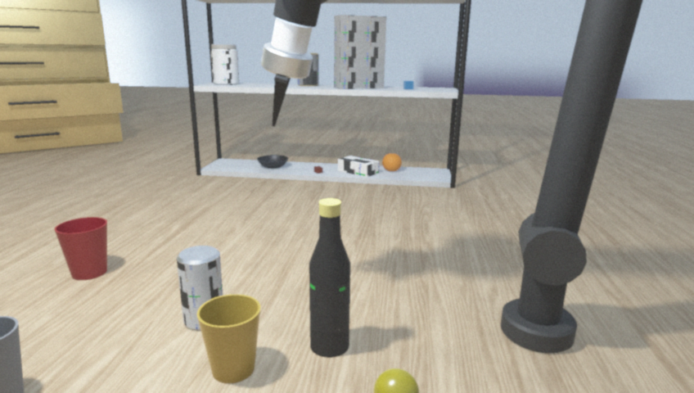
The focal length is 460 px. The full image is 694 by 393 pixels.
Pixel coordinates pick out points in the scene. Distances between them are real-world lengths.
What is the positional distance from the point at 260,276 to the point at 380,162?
3.378ft

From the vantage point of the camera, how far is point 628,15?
22.34 inches

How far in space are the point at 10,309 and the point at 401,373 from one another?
2.244 ft

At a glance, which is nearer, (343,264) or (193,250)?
(343,264)

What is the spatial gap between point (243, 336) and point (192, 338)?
164 millimetres

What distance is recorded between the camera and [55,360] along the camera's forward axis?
66.8cm

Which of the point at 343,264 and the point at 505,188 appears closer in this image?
the point at 343,264

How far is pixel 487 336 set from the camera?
0.738 meters

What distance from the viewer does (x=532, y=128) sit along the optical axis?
2710 mm

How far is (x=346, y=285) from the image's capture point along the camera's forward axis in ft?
2.168

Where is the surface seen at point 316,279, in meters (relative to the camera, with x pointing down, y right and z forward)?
(0.116, -0.043, 0.651)

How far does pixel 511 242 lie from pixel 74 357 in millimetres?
902

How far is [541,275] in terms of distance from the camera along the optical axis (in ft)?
2.205

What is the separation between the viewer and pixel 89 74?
2.125 meters

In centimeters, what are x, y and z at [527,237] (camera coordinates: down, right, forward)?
(5.9, 26.5, 68.2)

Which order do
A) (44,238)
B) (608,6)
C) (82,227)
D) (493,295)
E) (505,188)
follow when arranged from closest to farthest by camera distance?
(608,6), (493,295), (82,227), (44,238), (505,188)

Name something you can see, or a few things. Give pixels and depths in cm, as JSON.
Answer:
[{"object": "cup", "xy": [230, 341], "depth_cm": 59.7}, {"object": "can", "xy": [198, 280], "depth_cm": 71.4}, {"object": "bottle", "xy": [329, 286], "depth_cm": 64.7}]

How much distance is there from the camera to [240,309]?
66.6cm
